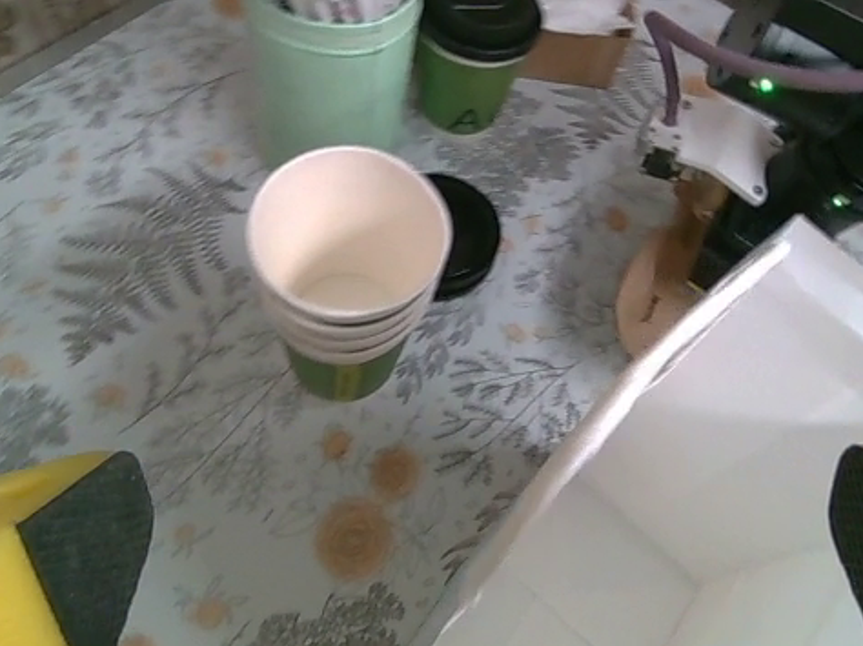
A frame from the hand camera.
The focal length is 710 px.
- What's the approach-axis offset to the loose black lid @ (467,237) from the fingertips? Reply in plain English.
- Around 35.5cm to go.
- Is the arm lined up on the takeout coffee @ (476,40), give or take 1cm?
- No
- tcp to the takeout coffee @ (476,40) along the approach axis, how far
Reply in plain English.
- Around 39.2cm to go.
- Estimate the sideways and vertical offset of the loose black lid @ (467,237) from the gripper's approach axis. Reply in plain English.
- It's 0.9cm to the left and 14.5cm down in the gripper's frame.
